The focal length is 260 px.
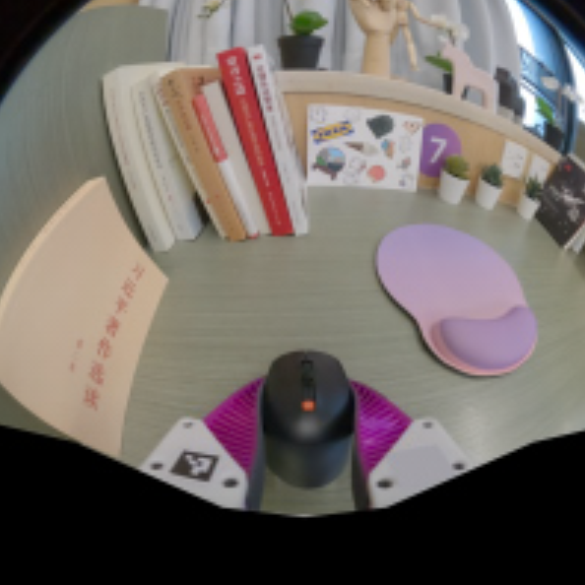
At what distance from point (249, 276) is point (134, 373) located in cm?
16.6

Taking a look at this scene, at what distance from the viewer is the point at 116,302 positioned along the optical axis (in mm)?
204

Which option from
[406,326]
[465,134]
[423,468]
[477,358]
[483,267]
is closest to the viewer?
[423,468]

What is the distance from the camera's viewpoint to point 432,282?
0.888ft

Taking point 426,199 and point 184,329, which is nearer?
point 184,329

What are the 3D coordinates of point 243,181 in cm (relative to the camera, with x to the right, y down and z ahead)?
(-5.7, -12.7, 27.5)

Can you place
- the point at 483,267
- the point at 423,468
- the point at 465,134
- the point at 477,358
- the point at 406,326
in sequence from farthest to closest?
the point at 465,134, the point at 483,267, the point at 406,326, the point at 477,358, the point at 423,468

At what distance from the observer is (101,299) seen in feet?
0.605

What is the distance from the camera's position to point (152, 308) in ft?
0.832

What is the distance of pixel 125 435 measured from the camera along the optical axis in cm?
16.4

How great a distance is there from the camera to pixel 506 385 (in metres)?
0.179

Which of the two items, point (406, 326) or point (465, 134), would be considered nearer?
point (406, 326)

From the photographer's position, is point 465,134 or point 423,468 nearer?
point 423,468

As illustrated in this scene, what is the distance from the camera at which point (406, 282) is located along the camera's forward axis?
27.1 centimetres

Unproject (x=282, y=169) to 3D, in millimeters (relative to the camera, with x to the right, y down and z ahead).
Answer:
(-13, -136, 265)

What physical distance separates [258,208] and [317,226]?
0.091 meters

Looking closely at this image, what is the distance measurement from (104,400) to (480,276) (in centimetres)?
44.1

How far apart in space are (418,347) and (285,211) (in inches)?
8.52

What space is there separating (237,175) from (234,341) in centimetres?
18.1

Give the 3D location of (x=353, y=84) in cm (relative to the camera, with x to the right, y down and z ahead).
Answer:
(9.4, -33.9, 30.9)

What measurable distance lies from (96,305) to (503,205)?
2.500ft

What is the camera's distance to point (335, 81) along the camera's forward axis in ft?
1.007

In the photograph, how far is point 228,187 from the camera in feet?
0.907
